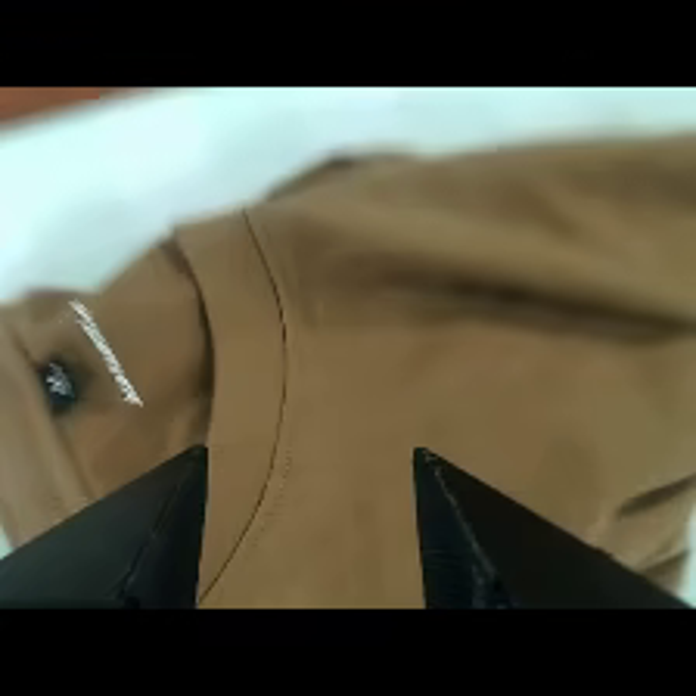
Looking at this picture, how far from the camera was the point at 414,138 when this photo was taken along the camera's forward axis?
30.1 cm

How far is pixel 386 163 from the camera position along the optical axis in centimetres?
29.7

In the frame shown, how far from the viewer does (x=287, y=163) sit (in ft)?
0.97

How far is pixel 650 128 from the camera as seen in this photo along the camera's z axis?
0.31m

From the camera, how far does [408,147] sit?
30.0 cm

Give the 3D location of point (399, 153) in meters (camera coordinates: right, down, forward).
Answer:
(0.030, -0.083, 0.300)

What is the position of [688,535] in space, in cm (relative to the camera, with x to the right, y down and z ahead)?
(13.8, 6.7, 28.3)

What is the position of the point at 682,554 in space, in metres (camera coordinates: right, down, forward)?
(0.136, 0.074, 0.284)

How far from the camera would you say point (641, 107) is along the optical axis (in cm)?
30.9

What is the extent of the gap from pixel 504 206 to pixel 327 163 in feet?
0.24

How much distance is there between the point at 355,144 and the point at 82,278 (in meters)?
0.12

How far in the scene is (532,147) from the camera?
30.1 centimetres

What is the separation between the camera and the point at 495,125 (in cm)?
30.4

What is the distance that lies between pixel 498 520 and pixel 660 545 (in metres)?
0.23

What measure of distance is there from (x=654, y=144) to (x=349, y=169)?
12.5 centimetres

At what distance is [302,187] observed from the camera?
0.963 ft
